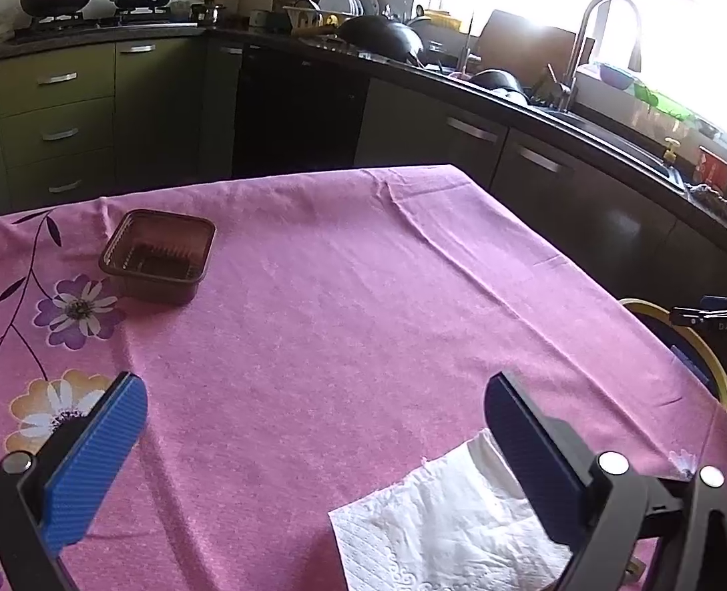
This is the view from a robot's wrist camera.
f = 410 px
Point (479, 507) vs the brown plastic tray near (159, 259), which is nearer the lens?
Answer:
Closer: point (479, 507)
Point (234, 142) vs the white napkin near (446, 533), which is nearer the lens?
Answer:
Closer: the white napkin near (446, 533)
The pink floral tablecloth near (320, 306) vs point (111, 410), which is nearer the lens?
Answer:
Closer: point (111, 410)
Point (119, 206) vs point (26, 106), which is nearer the lens?
Answer:
Closer: point (119, 206)
Point (41, 144) vs point (187, 300), which is nearer the lens?
Answer:
Closer: point (187, 300)
